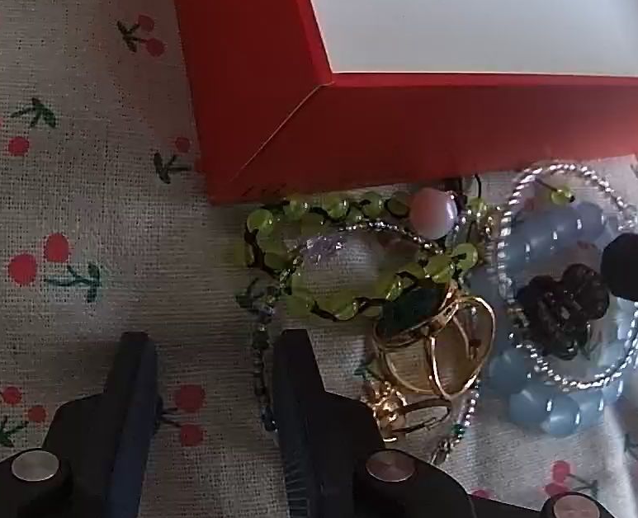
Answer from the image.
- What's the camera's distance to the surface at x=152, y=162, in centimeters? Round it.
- 12 centimeters from the camera.
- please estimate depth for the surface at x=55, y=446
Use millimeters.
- Approximately 80 millimeters.
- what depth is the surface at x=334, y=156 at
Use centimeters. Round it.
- Roughly 11 centimeters.
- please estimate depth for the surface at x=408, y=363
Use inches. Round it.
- 6 inches, roughly.
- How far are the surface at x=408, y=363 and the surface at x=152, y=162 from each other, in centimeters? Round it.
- ~7 centimeters
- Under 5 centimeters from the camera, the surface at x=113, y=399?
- No.
